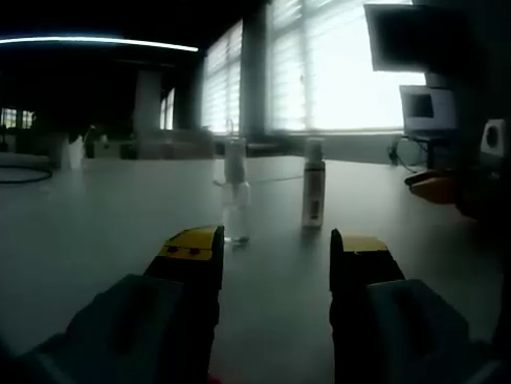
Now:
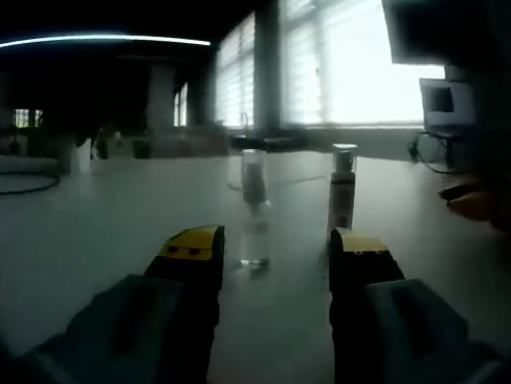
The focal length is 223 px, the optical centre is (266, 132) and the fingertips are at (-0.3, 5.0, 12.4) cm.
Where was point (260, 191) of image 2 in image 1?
[239, 173]
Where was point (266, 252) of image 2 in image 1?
[245, 230]
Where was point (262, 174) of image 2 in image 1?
[242, 157]
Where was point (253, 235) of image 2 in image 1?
[234, 214]
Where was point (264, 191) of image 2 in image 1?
[243, 173]
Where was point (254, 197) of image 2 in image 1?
[235, 178]
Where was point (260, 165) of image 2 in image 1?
[243, 150]
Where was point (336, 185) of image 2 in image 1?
[309, 172]
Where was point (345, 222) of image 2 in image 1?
[317, 206]
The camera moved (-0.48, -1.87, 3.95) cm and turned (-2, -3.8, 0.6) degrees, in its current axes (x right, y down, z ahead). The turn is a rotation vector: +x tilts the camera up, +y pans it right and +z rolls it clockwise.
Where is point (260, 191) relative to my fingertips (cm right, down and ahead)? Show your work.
Same point in image 1: (239, 173)
Lens distortion: small
Corrected for the turn = (239, 173) rotated by (2, 3.8, -0.6) degrees = (254, 165)
Disparity in y = 165 − 191 = -26 px
Pixels from centre = 165 − 132 = 33 px
Depth = (focal length × move down − pixels from centre × move ahead) ÷ disparity = (223 × (-1.87) − 33 × 3.95) ÷ (-26) = (-417.01 − 130.35) ÷ (-26) = -547.36 ÷ (-26) = 21.1 cm
Right of the camera = (x − centre x) × depth ÷ focal length = (260 − 266) × 21.1 ÷ 223 = -0.6 cm
Down from the camera = (y − centre y) × depth ÷ focal length = (191 − 132) × 21.1 ÷ 223 = 5.6 cm
From the fingertips = (right, down, depth) − fingertips = (-0.6, 5.6, 21.1) − (-0.3, 5.0, 12.4) = (-0.3, 0.6, 8.7) cm
Would closing now pinch that exact spot? no
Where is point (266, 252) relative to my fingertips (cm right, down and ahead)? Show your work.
Same point in image 1: (245, 230)
Lens distortion: too large to triangulate
Estimated depth ≈ 22.9 cm
Right of the camera ≈ 0.0 cm
Down from the camera ≈ 13.7 cm
From the fingertips = (right, down, depth) − fingertips = (0.0, 13.7, 22.9) − (-0.3, 5.0, 12.4) = (0.3, 8.7, 10.5) cm
Would closing now pinch that exact spot? no
